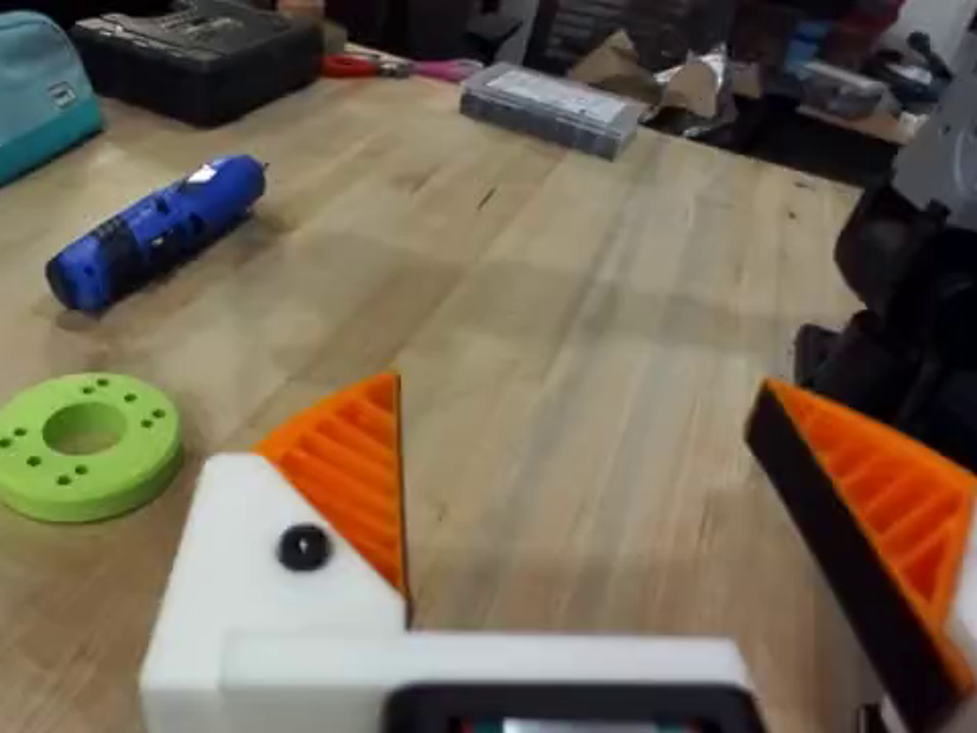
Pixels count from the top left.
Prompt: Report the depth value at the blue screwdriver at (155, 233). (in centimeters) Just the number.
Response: 48.3

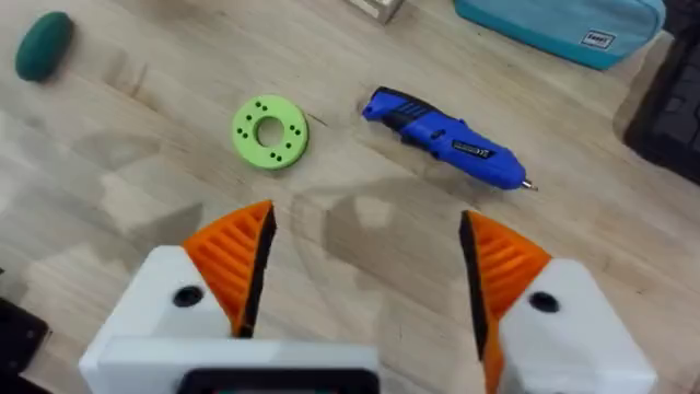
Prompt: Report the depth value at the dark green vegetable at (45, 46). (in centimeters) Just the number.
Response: 46.5

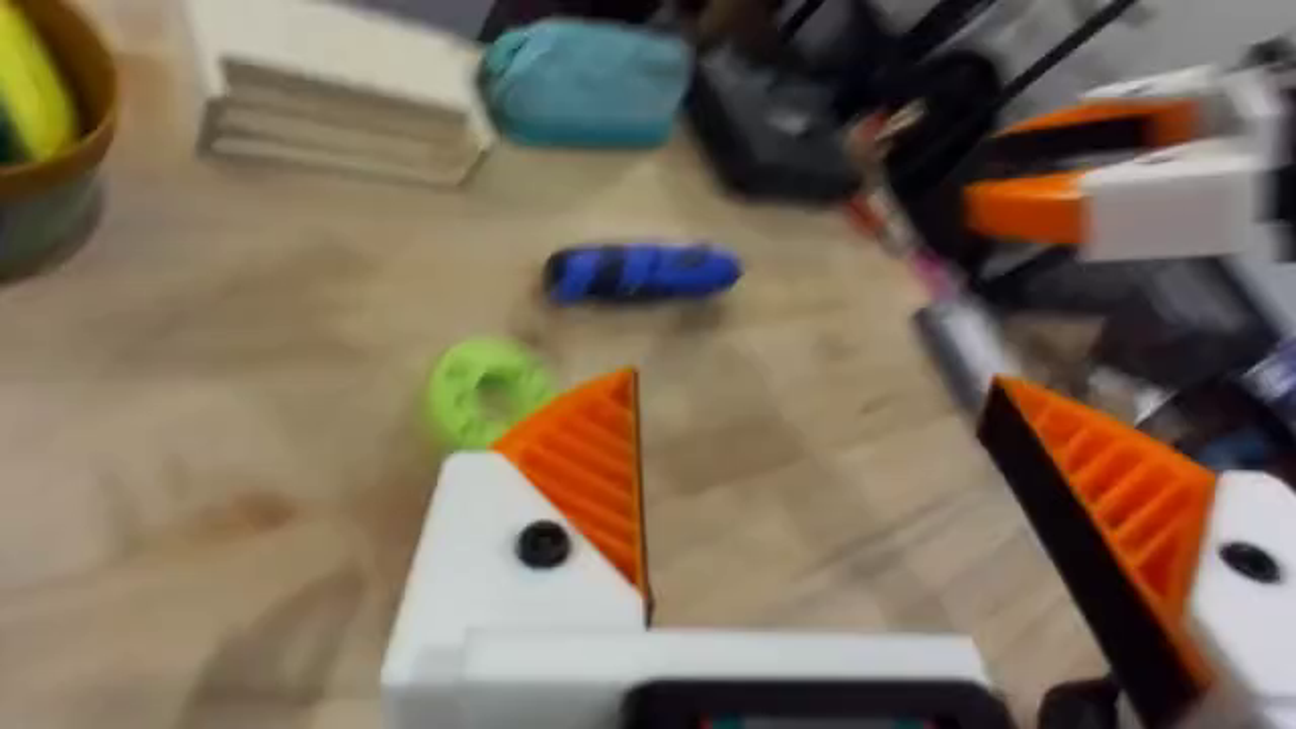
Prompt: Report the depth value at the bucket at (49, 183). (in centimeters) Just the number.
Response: 30.5

